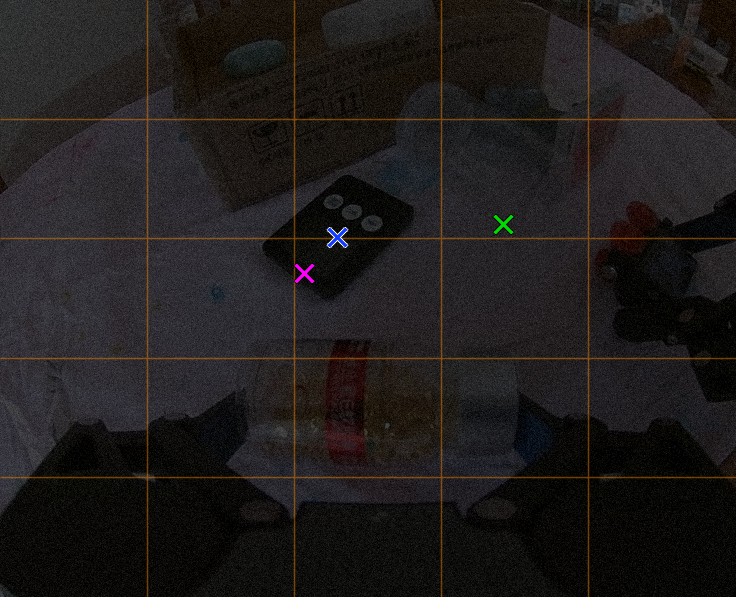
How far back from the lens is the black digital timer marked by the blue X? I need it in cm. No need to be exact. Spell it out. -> Twenty centimetres.
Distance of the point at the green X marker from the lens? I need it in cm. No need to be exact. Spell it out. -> Twenty centimetres.
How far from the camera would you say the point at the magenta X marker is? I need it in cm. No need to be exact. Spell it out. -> Nineteen centimetres.
